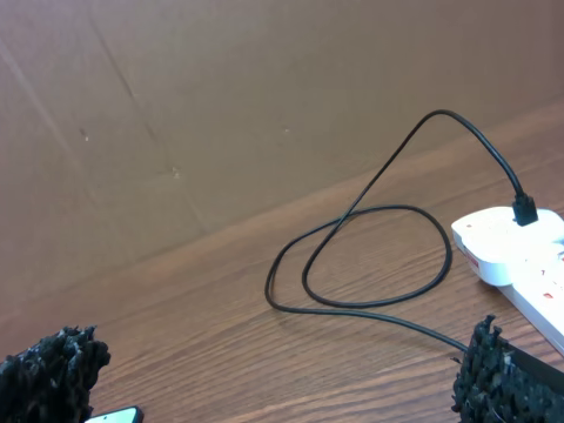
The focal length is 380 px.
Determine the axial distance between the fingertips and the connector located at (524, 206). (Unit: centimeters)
18.3 cm.
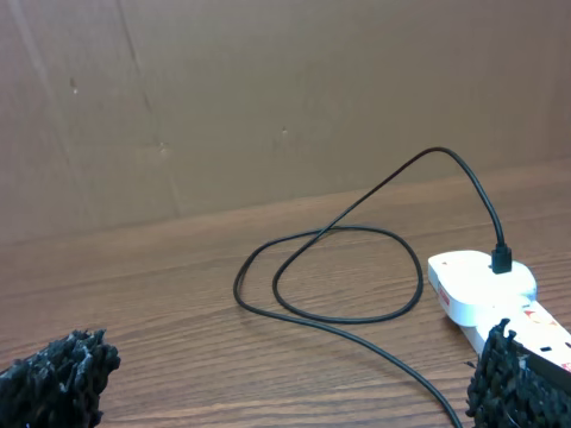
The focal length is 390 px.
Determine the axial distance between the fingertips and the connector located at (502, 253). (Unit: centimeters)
18.5 cm.
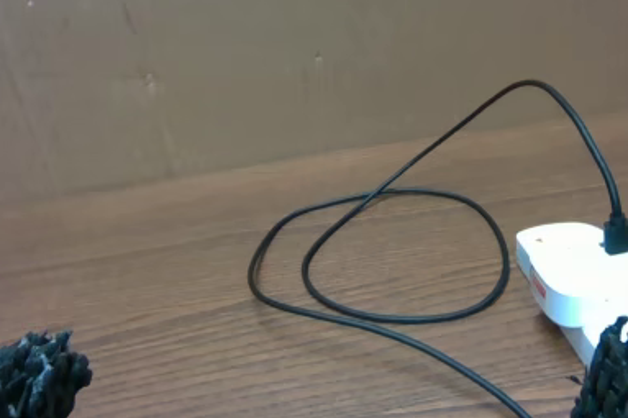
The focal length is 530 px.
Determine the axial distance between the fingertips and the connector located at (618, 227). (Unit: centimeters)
18.4 cm.
